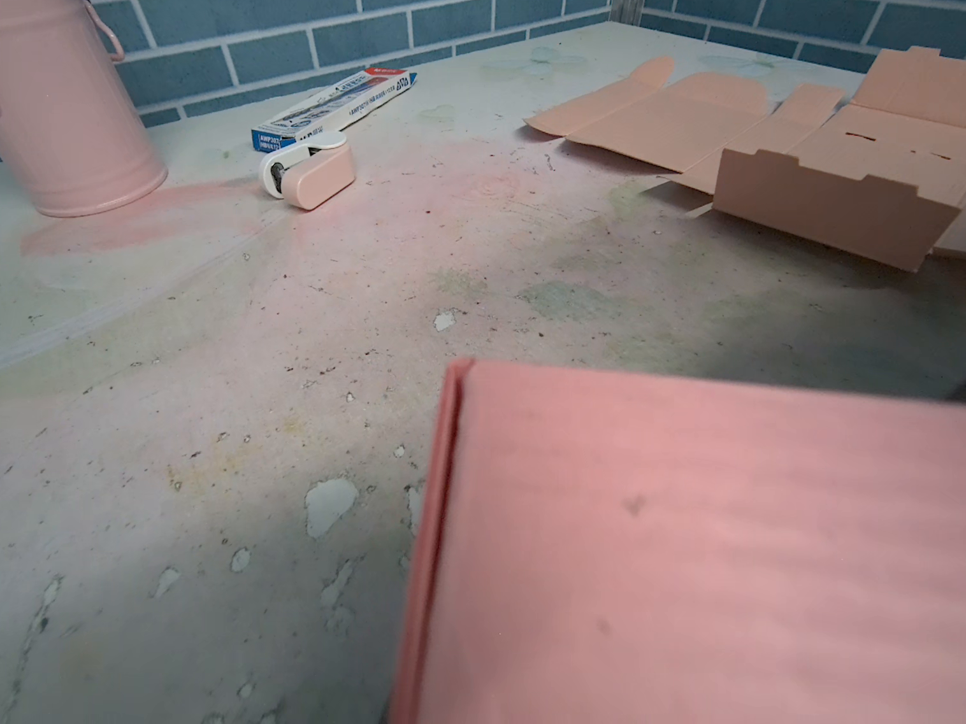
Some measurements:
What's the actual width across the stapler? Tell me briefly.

6 cm

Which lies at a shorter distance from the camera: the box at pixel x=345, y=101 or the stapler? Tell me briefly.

The stapler is closest.

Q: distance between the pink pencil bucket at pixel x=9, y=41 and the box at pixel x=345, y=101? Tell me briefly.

Just about 23 cm.

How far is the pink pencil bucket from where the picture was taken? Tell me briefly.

The pink pencil bucket sits about 25 cm away.

